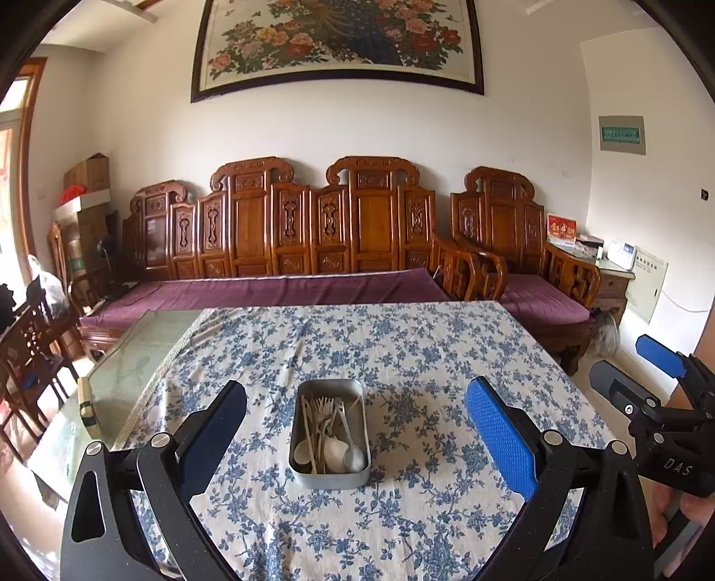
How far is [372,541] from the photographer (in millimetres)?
274

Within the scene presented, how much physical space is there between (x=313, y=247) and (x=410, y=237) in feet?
1.763

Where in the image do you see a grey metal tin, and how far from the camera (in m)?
(330,478), 0.334 m

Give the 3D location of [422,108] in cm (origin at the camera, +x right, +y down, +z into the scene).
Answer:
(37.5, -112.8, 126.3)

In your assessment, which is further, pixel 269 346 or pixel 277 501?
pixel 269 346

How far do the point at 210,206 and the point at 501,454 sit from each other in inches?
68.25

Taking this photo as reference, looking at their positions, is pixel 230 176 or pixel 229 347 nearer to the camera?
pixel 229 347

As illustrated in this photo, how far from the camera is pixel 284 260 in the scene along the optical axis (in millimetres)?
1489

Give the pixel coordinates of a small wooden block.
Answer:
(87, 407)

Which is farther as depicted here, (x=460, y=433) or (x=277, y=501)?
(x=460, y=433)

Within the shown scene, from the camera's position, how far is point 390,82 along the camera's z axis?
46.81 inches

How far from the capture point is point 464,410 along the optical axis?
0.498 m

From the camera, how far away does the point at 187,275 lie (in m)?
1.473

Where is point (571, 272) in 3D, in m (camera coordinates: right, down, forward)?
(1.233, -0.181, 1.220)

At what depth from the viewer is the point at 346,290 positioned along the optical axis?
1.290 metres

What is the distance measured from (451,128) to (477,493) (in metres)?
1.695

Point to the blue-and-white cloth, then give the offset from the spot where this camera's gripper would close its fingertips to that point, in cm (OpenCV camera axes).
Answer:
[402, 349], offset (11.7, 8.0, 55.9)

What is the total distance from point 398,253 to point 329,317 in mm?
798

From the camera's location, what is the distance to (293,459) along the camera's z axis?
36.9 centimetres

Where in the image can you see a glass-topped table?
(134,358)

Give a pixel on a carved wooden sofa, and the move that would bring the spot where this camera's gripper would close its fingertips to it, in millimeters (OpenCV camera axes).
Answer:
(286,250), offset (-390, -331, 1341)

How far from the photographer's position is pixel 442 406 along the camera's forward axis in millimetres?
512
